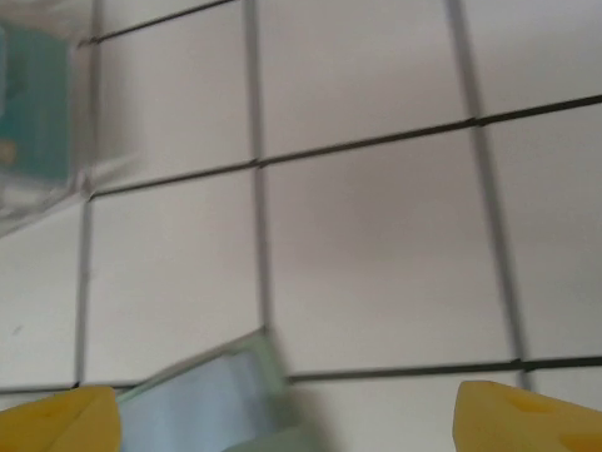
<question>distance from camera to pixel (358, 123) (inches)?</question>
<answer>roughly 9.0 inches</answer>
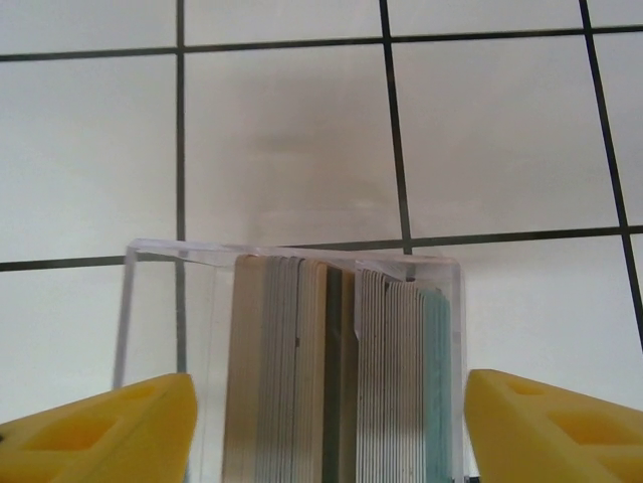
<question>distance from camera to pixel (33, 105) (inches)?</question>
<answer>roughly 7.2 inches</answer>
